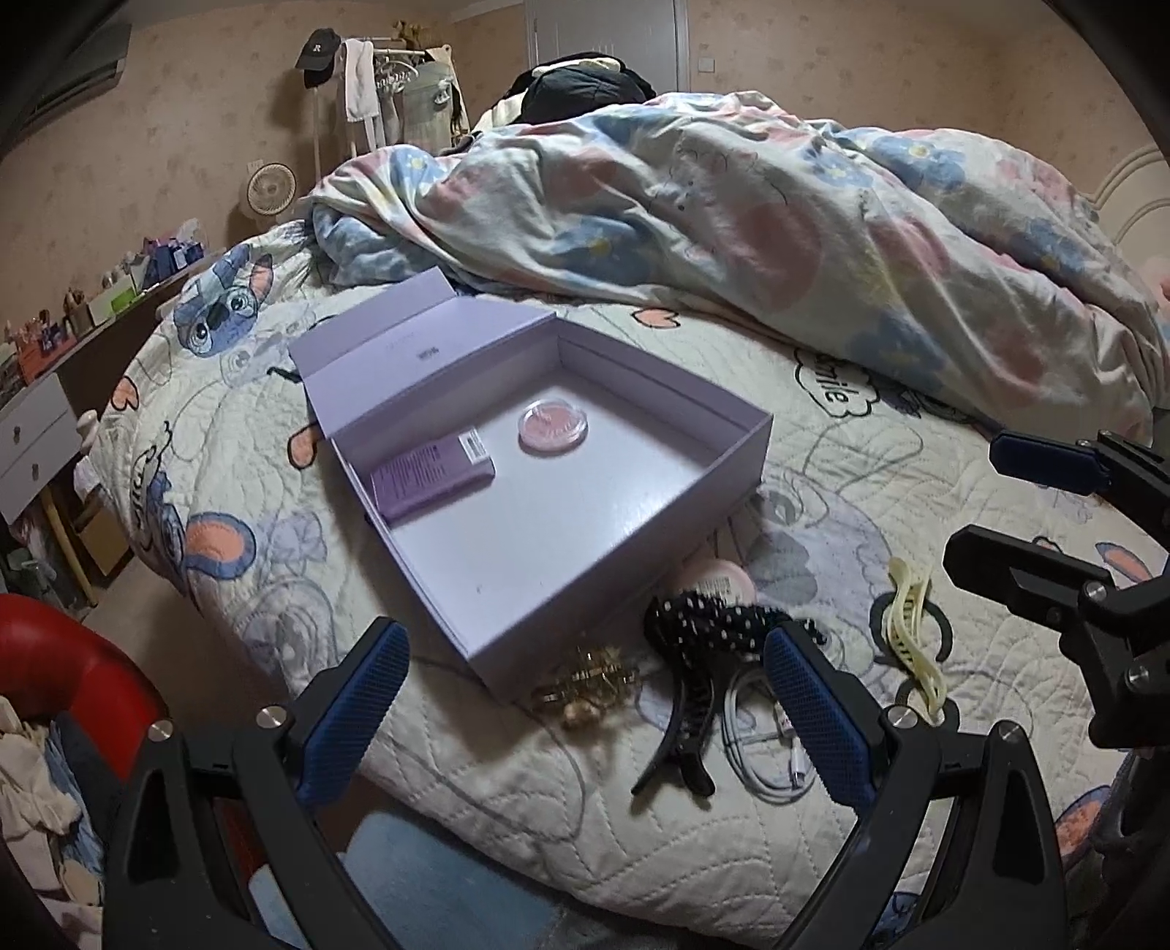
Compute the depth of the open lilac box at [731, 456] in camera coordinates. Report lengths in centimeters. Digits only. 24.0
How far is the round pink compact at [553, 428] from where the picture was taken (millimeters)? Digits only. 342
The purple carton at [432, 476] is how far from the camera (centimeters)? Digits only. 31.4
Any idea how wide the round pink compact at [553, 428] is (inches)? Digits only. 2.1
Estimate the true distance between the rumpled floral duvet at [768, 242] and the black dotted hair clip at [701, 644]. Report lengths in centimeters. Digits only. 41.8
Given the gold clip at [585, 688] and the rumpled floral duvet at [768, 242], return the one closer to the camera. gold clip
